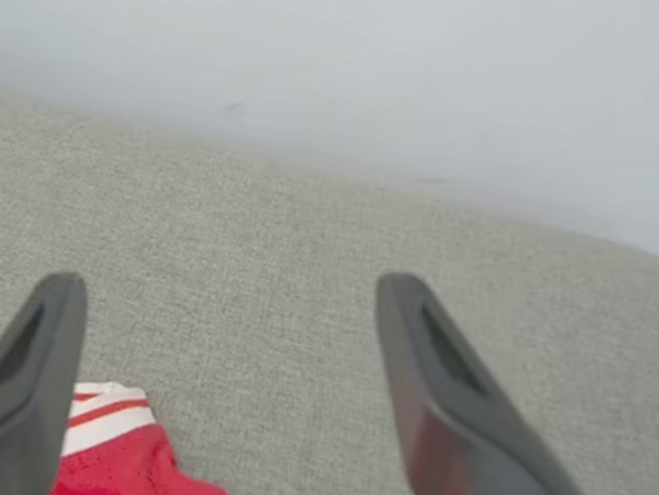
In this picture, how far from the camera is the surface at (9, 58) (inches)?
22.8 in

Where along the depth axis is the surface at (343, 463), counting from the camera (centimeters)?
27.6 cm

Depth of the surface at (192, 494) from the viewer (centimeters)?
24.1 cm

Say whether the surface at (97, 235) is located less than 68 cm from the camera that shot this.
yep

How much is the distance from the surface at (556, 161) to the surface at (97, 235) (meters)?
0.393 m

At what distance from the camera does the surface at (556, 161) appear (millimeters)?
599 mm

